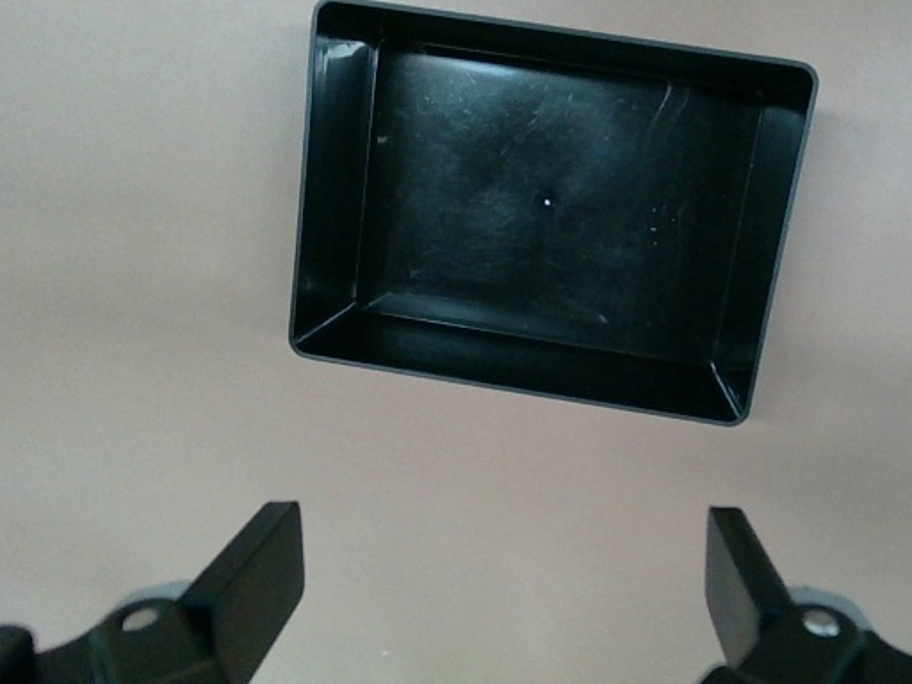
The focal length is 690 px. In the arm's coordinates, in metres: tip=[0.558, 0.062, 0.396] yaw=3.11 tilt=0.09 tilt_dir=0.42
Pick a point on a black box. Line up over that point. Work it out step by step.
Black box: pixel (553, 38)
Where the gripper would land: (579, 271)
Gap right in the image ≈ -0.014 m
Gap up in the image ≈ 0.169 m
Image right, in the arm's axes = (cos(yaw), sin(yaw)) = (cos(3.11), sin(3.11)) = (-1.000, 0.032)
Image up, in the arm's axes = (-sin(yaw), cos(yaw)) = (-0.032, -1.000)
Move = gap right × image right + gap up × image up = -0.014 × (-1.000, 0.032) + 0.169 × (-0.032, -1.000) = (0.009, -0.169) m
New position = tip + move = (0.558, 0.062) + (0.009, -0.169) = (0.567, -0.107) m
Length of the move = √(0.009² + (-0.169)²) = 0.169 m
Already lined up (within 0.02 m)? 0.169 ≥ 0.02, so no
